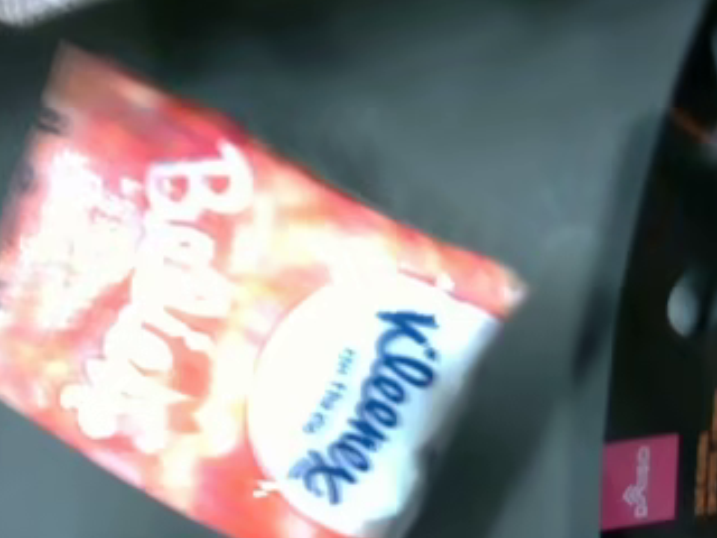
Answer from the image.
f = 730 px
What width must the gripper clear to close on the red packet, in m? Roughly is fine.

0.09m

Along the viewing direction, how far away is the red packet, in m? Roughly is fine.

0.12m

